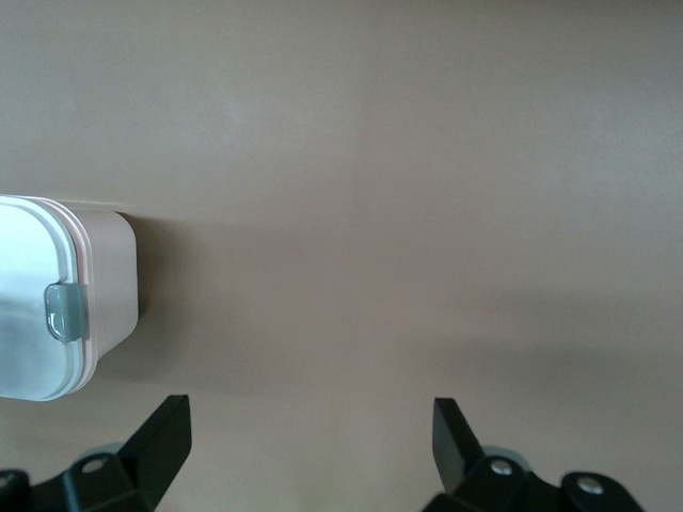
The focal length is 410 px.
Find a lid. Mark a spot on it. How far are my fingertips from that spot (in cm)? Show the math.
Where the fingertips would meet: pixel (317, 407), depth ≈ 16.4 cm
Lid: pixel (41, 292), depth ≈ 44.8 cm
Forward = object depth − fingertip depth = 44.8 − 16.4 = 28.4 cm
Right of the fingertips ≈ -32.1 cm
Down from the fingertips ≈ -2.1 cm
Total distance = √(forward² + right² + down²) = √(28.4² + (-32.1)² + (-2.1)²) = 42.9 cm
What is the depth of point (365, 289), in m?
0.578
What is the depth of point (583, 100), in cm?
50.9
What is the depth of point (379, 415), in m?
0.610
